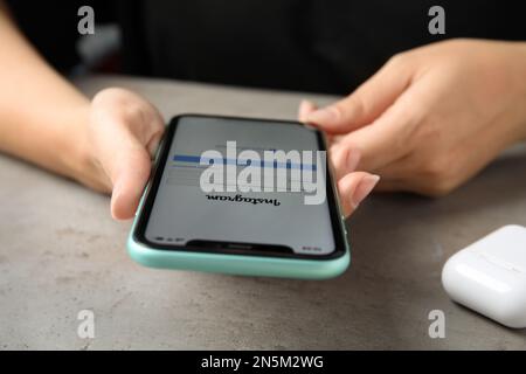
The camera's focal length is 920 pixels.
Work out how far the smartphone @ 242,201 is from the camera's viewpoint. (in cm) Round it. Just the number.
36
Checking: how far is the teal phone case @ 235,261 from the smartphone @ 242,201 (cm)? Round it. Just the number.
4
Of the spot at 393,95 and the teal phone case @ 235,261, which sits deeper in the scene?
spot at 393,95
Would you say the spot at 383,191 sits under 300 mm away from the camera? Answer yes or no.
No
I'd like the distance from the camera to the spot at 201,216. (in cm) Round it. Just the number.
35
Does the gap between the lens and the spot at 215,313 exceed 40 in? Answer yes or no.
No
